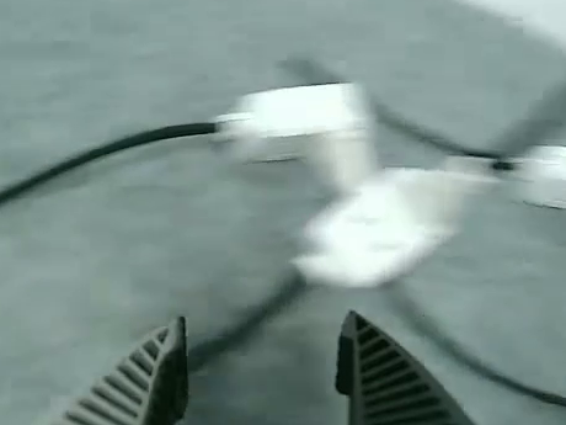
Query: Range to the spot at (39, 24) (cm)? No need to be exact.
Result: around 23 cm
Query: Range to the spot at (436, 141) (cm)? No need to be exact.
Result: around 30 cm
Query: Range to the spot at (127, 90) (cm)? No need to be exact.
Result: around 23 cm
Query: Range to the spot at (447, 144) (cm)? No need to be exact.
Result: around 30 cm
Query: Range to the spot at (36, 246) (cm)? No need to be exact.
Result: around 17 cm
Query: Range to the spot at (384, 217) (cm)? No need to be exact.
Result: around 21 cm
